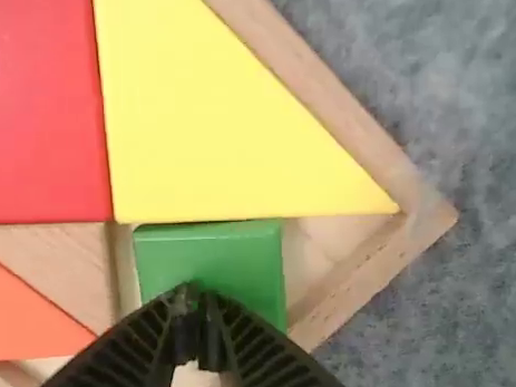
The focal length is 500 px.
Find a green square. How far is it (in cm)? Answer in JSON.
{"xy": [232, 259], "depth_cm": 12.2}
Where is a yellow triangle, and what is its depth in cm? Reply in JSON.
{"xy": [212, 142], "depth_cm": 11.6}
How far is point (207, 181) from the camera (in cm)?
11.9
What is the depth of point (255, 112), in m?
0.115
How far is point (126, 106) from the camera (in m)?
0.112
